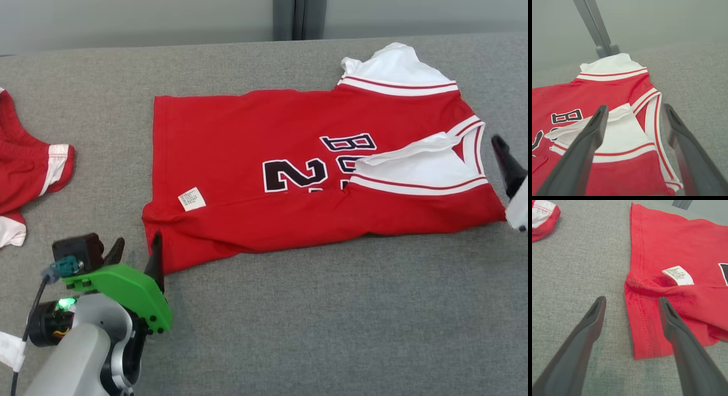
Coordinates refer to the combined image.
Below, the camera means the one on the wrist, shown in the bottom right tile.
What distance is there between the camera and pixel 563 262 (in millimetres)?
152

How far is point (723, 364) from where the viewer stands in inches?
5.58

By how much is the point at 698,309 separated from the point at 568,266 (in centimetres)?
15.4

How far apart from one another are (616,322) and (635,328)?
2.1 cm

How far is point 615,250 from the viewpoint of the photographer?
0.176m

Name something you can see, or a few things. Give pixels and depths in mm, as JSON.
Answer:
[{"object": "red jersey", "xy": [699, 309], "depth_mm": 145}, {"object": "white care label", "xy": [677, 275], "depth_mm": 153}]

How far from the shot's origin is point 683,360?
0.223 ft

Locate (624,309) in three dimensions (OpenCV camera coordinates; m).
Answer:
(-0.005, 0.012, 0.144)

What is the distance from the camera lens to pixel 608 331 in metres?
0.130

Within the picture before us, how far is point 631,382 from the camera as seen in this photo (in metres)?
0.118

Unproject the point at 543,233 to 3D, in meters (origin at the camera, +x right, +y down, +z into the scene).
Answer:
(-0.106, -0.079, 0.155)

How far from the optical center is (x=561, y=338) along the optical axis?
120mm

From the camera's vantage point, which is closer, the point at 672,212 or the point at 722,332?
the point at 722,332

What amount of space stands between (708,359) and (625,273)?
0.124 meters

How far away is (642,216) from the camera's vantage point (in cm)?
22.2

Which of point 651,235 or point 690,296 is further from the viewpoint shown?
point 651,235

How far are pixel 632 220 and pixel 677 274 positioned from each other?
124 mm
